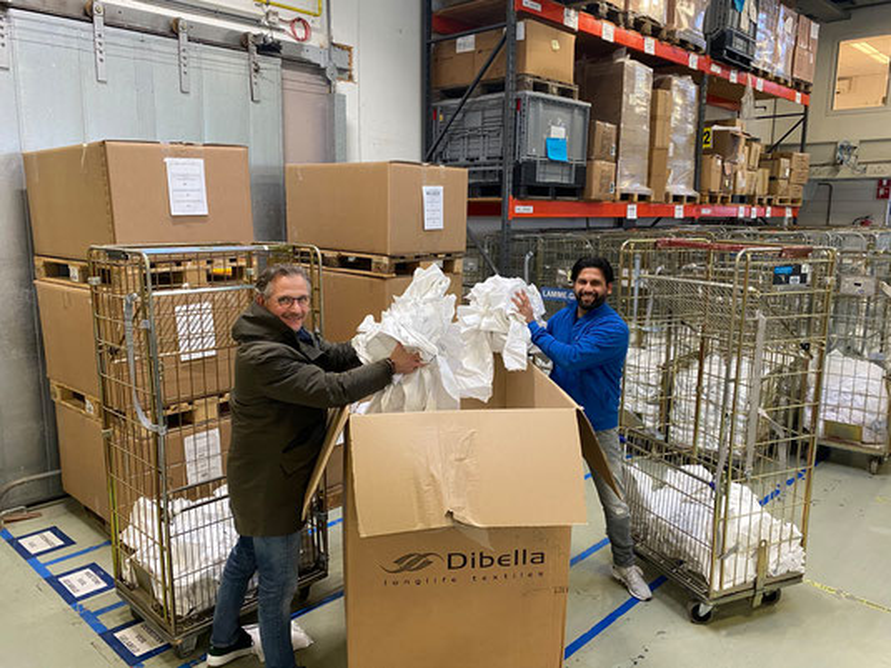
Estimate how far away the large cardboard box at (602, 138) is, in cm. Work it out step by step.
Endpoints: (602, 121), (602, 161)
Physical size ≈ 36.3 cm
Apparent size = 161 - 121 = 40 px
Focal length ≈ 660 px
Depth = focal length · physical size / apparent size = 660 · 36.3 / 40 = 598.9 cm
